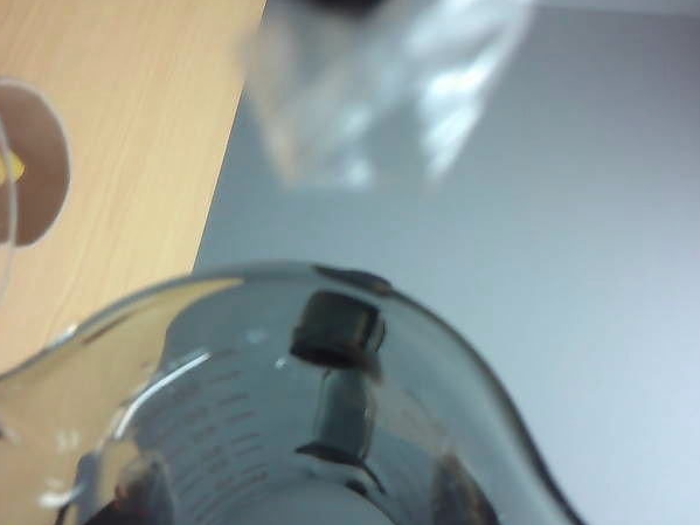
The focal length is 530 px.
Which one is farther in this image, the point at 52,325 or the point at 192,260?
the point at 192,260

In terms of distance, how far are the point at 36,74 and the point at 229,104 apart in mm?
369

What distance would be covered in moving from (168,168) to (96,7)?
18.0 cm

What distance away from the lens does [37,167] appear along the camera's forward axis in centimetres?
27.1

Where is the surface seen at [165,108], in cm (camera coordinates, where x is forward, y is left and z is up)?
(54.8, 18.9, 15.8)

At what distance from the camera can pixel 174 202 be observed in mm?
593

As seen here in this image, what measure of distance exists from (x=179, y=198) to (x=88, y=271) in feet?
0.566

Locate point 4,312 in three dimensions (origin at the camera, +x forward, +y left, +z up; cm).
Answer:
(36.3, 23.5, -3.4)

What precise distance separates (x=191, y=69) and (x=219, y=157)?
13.3 cm

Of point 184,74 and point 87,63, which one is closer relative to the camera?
point 87,63

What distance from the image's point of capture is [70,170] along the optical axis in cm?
27.3

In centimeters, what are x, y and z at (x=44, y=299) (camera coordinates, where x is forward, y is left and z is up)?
(40.2, 22.9, -2.8)

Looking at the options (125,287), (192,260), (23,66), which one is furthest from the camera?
(192,260)

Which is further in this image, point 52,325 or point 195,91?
point 195,91

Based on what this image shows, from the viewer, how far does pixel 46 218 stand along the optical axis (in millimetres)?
265

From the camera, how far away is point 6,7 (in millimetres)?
334

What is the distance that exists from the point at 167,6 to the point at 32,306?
0.323 metres

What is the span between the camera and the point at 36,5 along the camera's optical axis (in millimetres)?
360

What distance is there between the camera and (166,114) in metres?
0.552

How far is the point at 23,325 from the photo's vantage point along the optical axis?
383mm

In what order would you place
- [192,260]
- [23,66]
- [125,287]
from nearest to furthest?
1. [23,66]
2. [125,287]
3. [192,260]

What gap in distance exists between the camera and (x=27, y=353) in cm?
38.9

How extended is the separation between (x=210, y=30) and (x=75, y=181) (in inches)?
12.11
